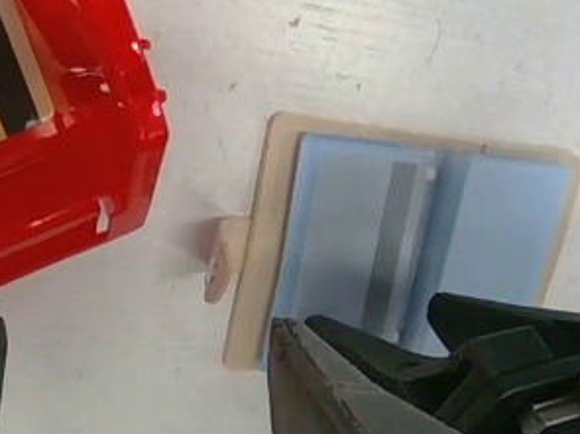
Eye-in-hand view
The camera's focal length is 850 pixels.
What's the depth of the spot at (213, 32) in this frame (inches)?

12.0 inches, roughly.

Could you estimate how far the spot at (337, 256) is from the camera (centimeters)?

Roughly 35.0 centimeters from the viewpoint.

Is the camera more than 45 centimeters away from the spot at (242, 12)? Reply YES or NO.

NO

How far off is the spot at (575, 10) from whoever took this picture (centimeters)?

Looks like 38.7 centimeters.

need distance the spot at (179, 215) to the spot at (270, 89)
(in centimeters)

Best guess: 5.8 centimeters.

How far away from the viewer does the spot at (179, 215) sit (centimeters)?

The spot at (179, 215) sits about 31.6 centimeters away.

